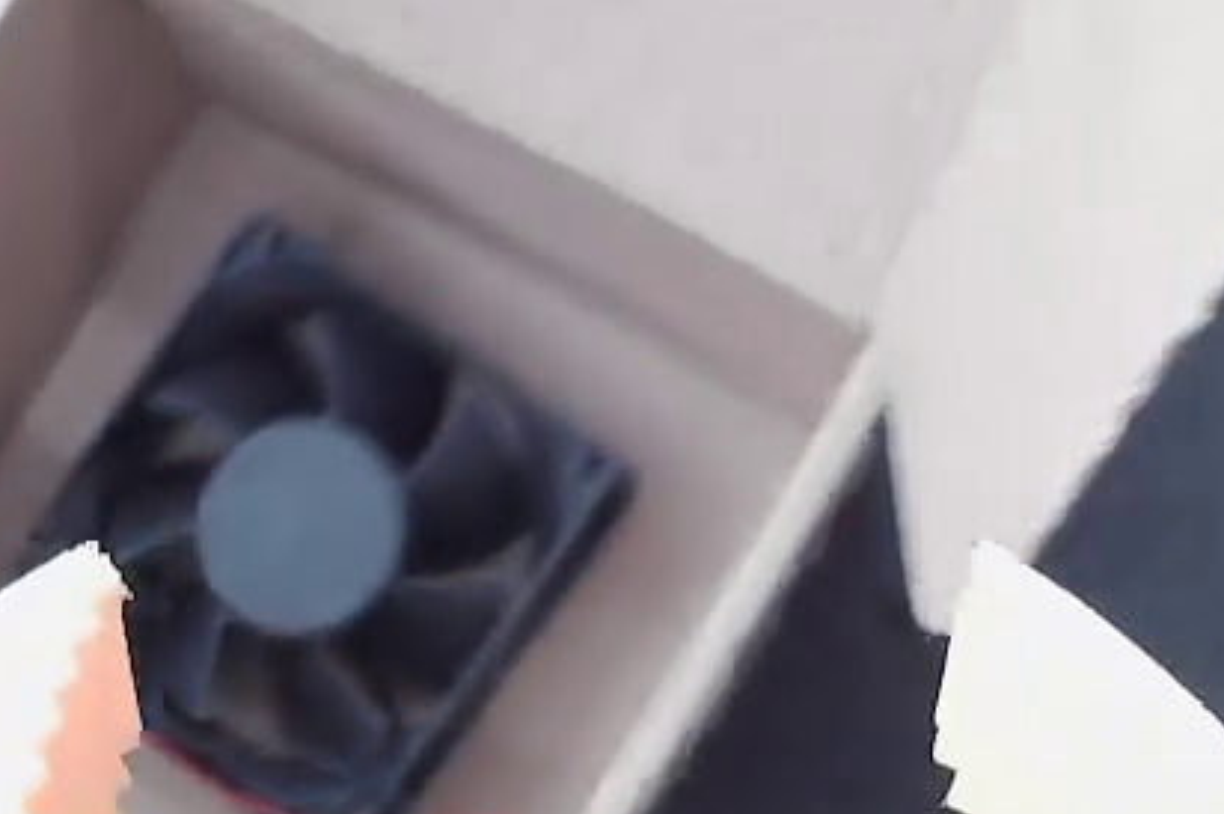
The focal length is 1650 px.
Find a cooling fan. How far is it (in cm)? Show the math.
Position in the image: (301, 530)
Edges: (166, 741), (447, 346)
Apparent size = sqrt((447 - 166)**2 + (741 - 346)**2) = 485 px
Real size ~ 9.8 cm
Distance = focal length * real size / apparent size = 1650 * 9.8 / 485 = 33.3 cm
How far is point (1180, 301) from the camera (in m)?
0.145
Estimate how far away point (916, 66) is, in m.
0.225
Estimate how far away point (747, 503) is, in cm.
33.0
